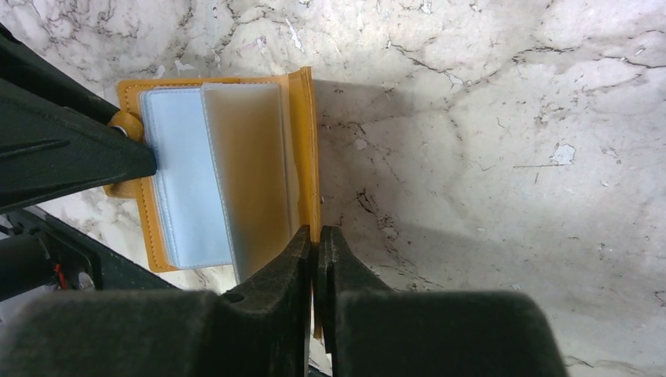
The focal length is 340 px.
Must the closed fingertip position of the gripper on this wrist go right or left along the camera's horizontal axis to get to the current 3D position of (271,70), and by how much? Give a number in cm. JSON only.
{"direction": "left", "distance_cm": 2.7}

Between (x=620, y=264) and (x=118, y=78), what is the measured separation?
313 mm

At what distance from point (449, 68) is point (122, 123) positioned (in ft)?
0.499

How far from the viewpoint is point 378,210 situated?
0.553ft

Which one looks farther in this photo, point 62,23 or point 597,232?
point 62,23

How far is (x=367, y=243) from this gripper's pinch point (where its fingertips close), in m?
0.037

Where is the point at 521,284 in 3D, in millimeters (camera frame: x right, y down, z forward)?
(79, 40, 143)

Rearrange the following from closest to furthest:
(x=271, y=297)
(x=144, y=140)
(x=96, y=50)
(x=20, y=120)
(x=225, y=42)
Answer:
(x=271, y=297) → (x=20, y=120) → (x=144, y=140) → (x=225, y=42) → (x=96, y=50)

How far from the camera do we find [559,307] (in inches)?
5.44

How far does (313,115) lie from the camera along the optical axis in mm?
124

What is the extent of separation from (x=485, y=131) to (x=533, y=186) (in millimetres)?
28

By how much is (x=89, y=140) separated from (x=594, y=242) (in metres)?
0.213

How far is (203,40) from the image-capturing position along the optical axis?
0.648ft

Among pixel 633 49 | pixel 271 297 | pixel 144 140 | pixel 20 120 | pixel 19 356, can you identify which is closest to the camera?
pixel 19 356

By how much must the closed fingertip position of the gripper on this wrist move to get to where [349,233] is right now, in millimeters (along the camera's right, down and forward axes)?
(14, 4, 32)

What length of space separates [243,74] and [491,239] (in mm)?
152

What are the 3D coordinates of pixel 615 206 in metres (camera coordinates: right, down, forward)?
(0.100, 0.006, 0.120)

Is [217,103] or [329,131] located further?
[329,131]

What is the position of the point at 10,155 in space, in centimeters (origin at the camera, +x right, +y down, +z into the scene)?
(-13.7, -1.5, 14.2)

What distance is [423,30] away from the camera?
5.41 inches

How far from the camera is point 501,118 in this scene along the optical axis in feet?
0.431

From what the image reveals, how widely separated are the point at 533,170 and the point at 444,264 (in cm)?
5.7

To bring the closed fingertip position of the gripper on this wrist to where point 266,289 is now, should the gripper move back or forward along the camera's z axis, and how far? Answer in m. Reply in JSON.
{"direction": "back", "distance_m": 0.070}

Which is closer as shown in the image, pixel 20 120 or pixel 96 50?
pixel 20 120

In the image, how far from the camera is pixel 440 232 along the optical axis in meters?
0.155

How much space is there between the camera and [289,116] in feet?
0.491

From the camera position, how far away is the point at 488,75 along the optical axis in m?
0.130
